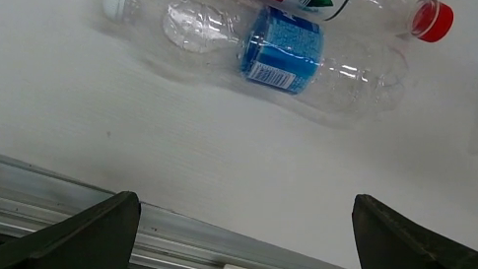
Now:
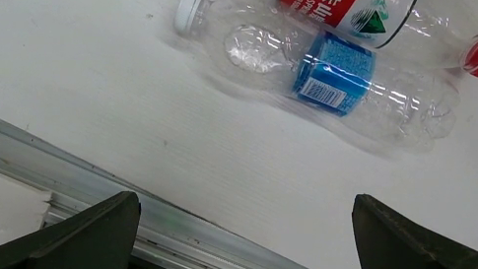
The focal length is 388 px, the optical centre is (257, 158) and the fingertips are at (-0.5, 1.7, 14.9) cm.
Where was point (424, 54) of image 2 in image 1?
[372, 24]
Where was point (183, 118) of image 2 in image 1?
[125, 108]
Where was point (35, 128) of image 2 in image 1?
out of view
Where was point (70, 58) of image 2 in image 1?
out of view
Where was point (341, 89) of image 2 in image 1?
[290, 71]
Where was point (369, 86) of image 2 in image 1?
[319, 65]
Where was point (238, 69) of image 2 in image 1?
[180, 52]
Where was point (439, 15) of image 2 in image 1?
out of view
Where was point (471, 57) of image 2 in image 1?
[418, 22]
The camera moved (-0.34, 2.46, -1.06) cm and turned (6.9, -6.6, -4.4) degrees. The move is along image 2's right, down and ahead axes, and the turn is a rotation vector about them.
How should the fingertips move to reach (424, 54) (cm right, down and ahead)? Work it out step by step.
Same point in image 1: (372, 24)
Lens distortion: small
Corrected for the turn = (372, 24) rotated by (-6.9, 6.6, 4.4) degrees = (426, 81)
Shift in y = 81 - 54 = 27 px
Pixels from centre = 81 - 158 = -77 px
Depth = (focal length × move down - pixels from centre × move ahead) / shift = (388 × 2.46 - (-77) × (-1.06)) / 27 = (954.48 - 81.62) / 27 = 872.86 / 27 = 32.3 cm
Right of the camera = (x - centre x) × depth / focal length = (424 - 257) × 32.3 / 388 = 13.9 cm
Down from the camera = (y - centre y) × depth / focal length = (54 - 158) × 32.3 / 388 = -8.7 cm
From the fingertips = (right, down, depth) - fingertips = (13.9, -8.7, 32.3) - (-0.5, 1.7, 14.9) = (14.4, -10.4, 17.4) cm
Is that point where the fingertips would close? no
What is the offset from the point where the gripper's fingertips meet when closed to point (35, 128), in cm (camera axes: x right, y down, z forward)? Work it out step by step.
Same point in image 1: out of view, so can't triangulate
Depth by eye ≈ 32.1 cm
Right of the camera = (x - centre x) × depth / focal length = (35 - 257) × 32.1 / 388 = -18.4 cm
Down from the camera = (y - centre y) × depth / focal length = (128 - 158) × 32.1 / 388 = -2.5 cm
From the fingertips = (right, down, depth) - fingertips = (-18.4, -2.5, 32.1) - (-0.5, 1.7, 14.9) = (-17.9, -4.2, 17.2) cm
Is that point where the fingertips would close? no
